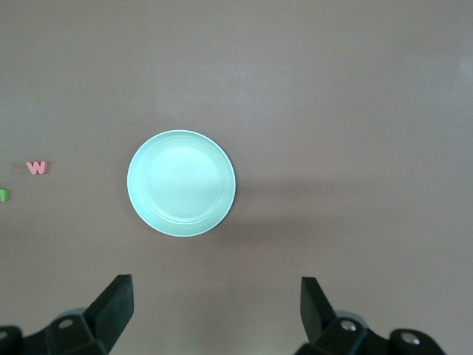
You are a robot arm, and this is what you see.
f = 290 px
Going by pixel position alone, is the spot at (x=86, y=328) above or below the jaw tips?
Below

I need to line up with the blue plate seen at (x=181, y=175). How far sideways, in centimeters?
Left: 9.3 cm

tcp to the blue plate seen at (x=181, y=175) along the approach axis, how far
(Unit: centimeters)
38.1 cm

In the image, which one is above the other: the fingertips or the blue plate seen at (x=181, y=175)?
The blue plate seen at (x=181, y=175)

